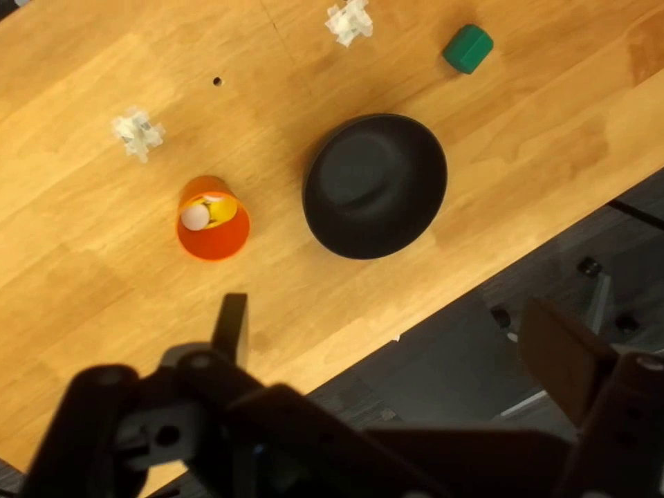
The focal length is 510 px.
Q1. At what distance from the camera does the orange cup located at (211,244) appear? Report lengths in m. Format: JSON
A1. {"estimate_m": 0.545}

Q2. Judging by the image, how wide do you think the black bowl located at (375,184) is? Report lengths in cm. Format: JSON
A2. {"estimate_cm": 15.3}

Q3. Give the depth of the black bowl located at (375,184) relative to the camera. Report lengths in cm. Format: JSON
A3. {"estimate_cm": 62.3}

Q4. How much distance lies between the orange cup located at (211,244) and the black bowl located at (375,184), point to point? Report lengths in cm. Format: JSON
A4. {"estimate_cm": 21.8}

